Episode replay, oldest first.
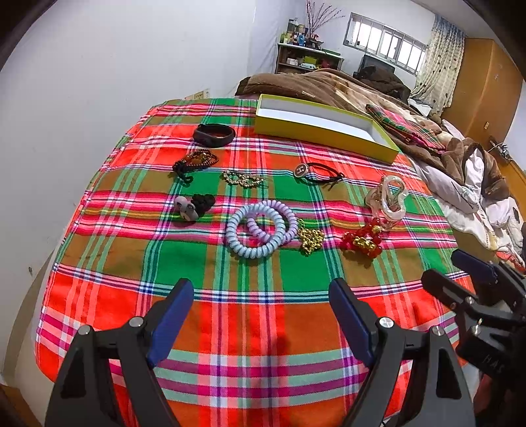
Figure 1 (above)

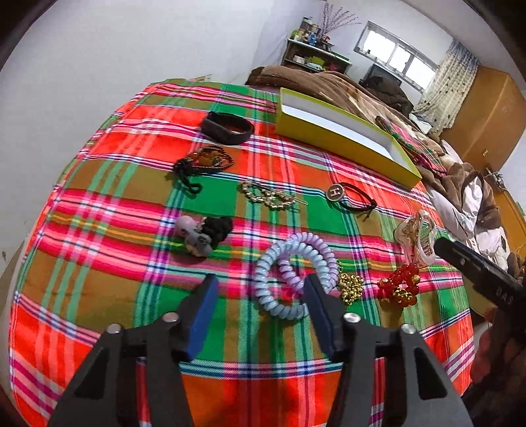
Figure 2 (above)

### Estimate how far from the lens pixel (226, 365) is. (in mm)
96

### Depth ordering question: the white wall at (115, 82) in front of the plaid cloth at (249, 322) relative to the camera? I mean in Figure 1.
No

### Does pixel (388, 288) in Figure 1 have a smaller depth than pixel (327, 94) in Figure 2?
Yes

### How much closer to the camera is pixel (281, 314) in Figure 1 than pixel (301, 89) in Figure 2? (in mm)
285

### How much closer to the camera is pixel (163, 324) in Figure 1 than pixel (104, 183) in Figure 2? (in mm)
68

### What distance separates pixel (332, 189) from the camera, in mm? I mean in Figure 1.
242

